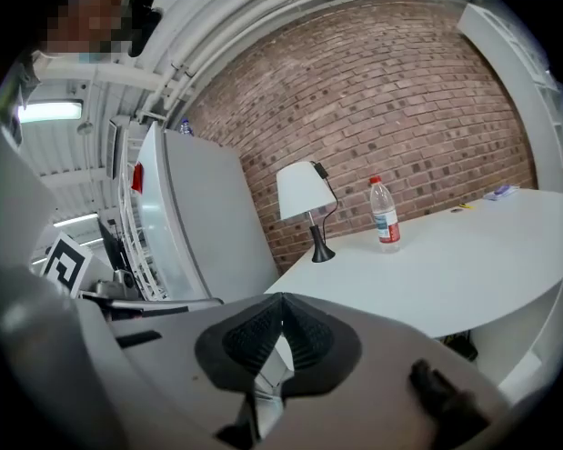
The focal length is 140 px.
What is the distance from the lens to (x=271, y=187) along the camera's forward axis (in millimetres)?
900

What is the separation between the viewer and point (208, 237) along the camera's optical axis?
553 mm

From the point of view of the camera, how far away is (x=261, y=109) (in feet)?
2.659

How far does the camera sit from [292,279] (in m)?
0.447

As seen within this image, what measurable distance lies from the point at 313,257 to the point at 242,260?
36.6 centimetres

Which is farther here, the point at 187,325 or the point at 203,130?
the point at 203,130

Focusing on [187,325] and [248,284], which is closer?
[187,325]

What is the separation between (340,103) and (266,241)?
1.008m

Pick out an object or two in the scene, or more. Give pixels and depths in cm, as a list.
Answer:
- bottle [384,211]: 33.0 cm

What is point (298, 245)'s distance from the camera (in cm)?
89.0

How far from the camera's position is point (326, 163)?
0.713 m

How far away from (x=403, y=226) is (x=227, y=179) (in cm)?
92.8

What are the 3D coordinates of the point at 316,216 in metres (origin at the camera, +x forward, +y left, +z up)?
(0.800, -0.210, 0.049)

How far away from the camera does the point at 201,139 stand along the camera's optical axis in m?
0.627

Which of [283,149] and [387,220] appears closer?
[387,220]

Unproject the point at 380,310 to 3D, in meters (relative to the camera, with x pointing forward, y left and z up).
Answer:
(0.190, -0.176, -0.152)

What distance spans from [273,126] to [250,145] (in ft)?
0.697

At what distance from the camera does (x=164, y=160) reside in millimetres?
430
